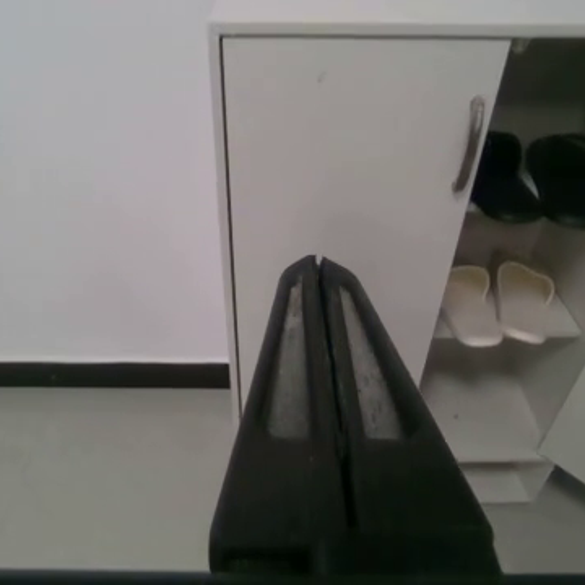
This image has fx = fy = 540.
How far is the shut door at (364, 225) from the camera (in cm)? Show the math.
Physical span: about 26.0 cm
Opposite edges: (226, 225), (462, 225)
Apparent span = 462 - 226 = 236 px
Depth = focal length * physical span / apparent span = 540 * 26.0 / 236 = 59.5 cm
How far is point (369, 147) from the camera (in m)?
0.533
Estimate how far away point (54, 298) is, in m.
1.026
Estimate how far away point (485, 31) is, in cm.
46.6
